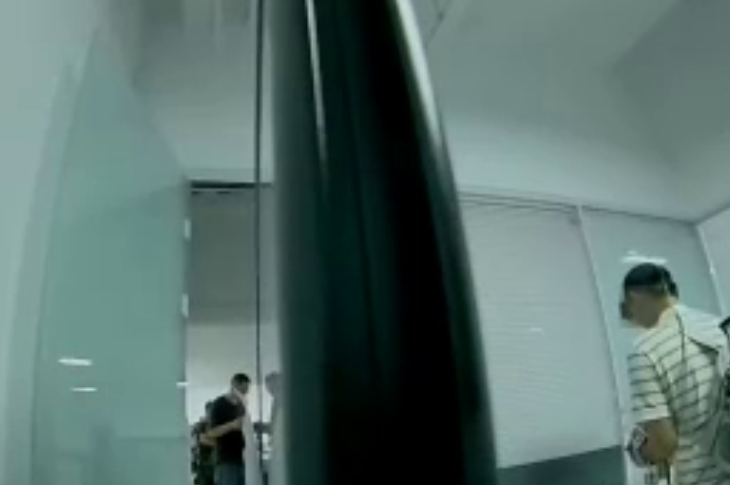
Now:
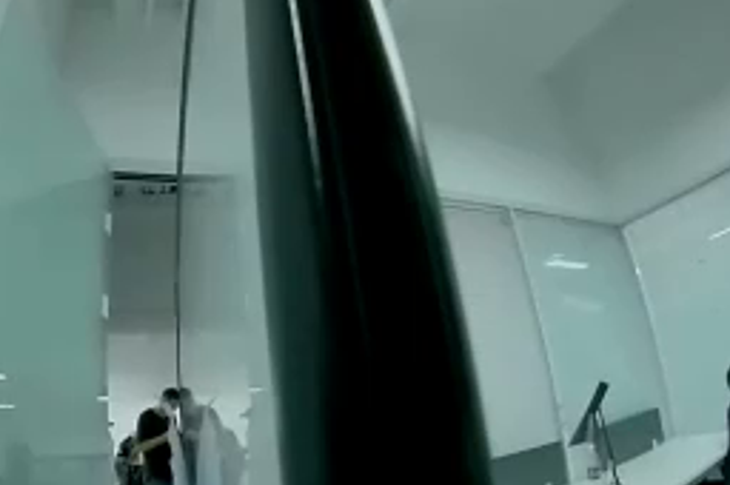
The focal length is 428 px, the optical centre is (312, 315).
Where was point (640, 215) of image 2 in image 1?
[715, 212]
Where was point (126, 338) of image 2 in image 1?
[204, 329]
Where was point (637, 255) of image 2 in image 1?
[712, 254]
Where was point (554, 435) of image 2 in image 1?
[614, 438]
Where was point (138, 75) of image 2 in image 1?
[211, 87]
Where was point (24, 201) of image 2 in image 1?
[119, 216]
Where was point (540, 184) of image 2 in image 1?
[608, 181]
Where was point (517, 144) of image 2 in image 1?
[585, 140]
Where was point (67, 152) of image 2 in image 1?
[153, 169]
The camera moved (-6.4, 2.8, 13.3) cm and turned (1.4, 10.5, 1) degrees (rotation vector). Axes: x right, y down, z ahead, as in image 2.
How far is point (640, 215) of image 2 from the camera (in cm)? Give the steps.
In image 1: (715, 212)
Lens distortion: too large to triangulate
Estimated depth ≈ 246.7 cm
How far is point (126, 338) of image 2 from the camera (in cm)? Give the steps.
In image 1: (204, 329)
Lens distortion: too large to triangulate
Estimated depth ≈ 288.3 cm
